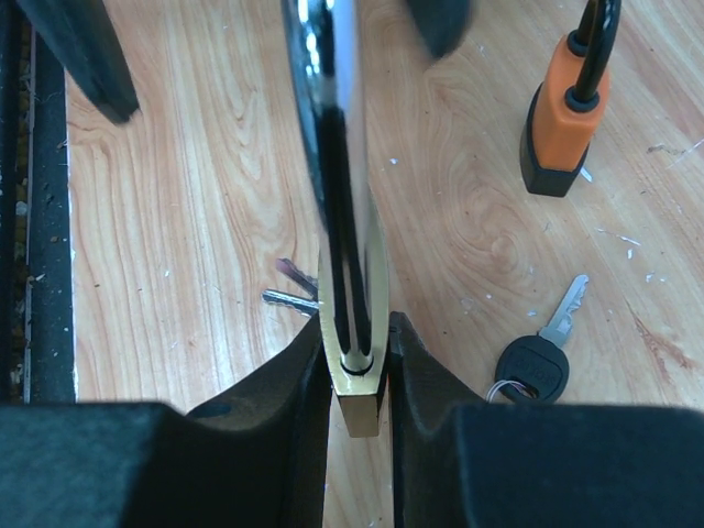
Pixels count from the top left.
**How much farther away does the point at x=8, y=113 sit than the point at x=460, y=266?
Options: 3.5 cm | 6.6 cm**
6.6 cm

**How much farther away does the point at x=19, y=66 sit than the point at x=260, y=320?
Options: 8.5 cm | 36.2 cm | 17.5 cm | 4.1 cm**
8.5 cm

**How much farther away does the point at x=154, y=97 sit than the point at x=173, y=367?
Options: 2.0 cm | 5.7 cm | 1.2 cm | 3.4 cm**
5.7 cm

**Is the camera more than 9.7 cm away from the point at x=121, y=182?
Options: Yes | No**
Yes

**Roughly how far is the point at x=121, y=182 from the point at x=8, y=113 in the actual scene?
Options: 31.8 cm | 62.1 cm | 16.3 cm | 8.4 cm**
8.4 cm

